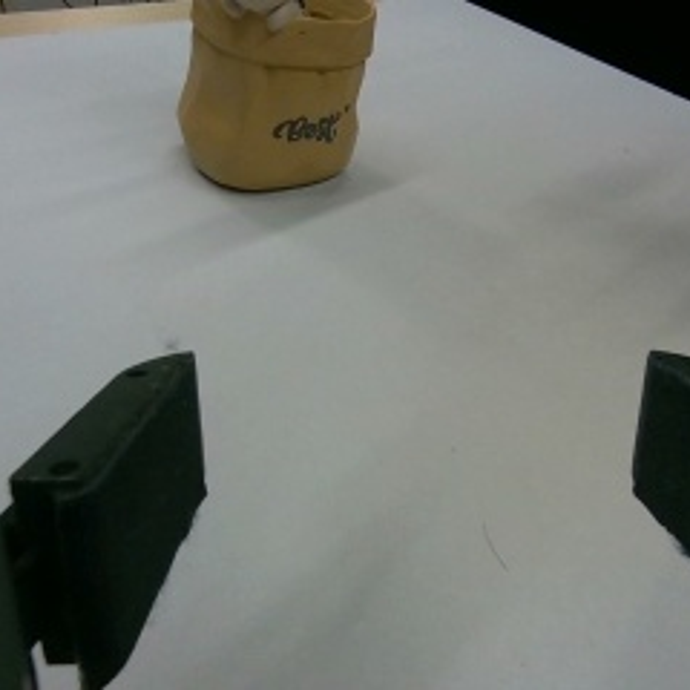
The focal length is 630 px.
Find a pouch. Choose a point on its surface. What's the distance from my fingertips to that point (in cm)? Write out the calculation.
Where the fingertips would meet: at (423, 387), depth ≈ 11.4 cm
Pouch: at (277, 99), depth ≈ 25.8 cm
Forward = object depth - fingertip depth = 25.8 - 11.4 = 14.4 cm
Right of the fingertips ≈ -4.8 cm
Down from the fingertips ≈ -11.0 cm
Distance = √(forward² + right² + down²) = √(14.4² + (-4.8)² + (-11.0)²) = 18.7 cm
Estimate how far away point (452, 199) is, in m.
0.321
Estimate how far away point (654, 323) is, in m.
0.274
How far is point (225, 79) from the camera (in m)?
0.258
